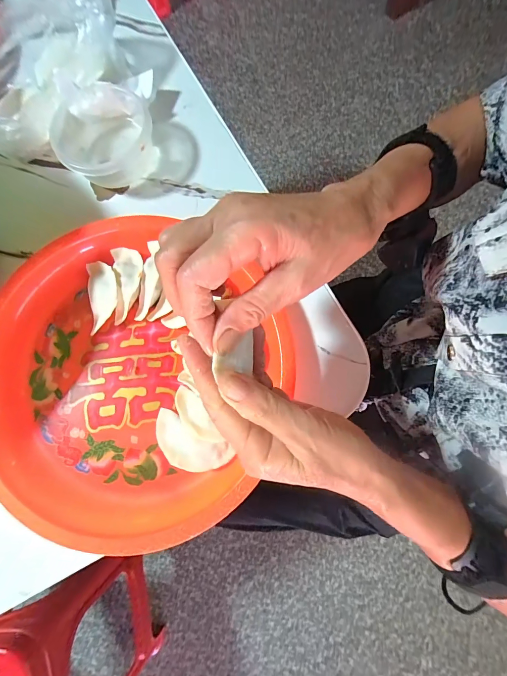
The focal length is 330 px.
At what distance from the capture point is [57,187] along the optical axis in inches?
14.42

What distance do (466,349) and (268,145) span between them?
107.0 cm

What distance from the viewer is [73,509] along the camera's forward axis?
11.07 inches

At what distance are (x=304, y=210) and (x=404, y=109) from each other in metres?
1.159

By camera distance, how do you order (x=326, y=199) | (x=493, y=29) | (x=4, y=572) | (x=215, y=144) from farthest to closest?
(x=493, y=29)
(x=215, y=144)
(x=4, y=572)
(x=326, y=199)

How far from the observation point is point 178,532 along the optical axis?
0.880 feet

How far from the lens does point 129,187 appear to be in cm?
36.1

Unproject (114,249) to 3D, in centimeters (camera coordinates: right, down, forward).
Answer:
(-14.5, -9.2, 33.8)

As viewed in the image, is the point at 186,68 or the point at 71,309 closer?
the point at 71,309

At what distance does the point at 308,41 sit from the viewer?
3.360 ft

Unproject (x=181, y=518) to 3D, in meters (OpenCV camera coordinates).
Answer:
(-0.061, 0.152, 0.274)

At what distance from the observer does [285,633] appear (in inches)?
32.89

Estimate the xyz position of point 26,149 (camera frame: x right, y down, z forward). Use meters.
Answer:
(-0.243, -0.202, 0.349)

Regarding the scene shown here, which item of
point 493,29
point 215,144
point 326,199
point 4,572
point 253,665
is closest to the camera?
point 326,199

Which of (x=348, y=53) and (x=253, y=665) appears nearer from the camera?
(x=253, y=665)

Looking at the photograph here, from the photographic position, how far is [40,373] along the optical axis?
1.063 feet

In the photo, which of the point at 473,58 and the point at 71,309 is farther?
the point at 473,58

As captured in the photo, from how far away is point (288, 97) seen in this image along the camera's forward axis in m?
1.063

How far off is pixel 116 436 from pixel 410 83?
4.182 ft

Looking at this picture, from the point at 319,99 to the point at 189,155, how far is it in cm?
93.2

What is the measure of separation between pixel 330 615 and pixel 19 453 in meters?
0.924

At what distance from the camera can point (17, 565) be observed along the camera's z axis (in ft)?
0.960

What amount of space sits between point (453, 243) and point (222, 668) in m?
1.086
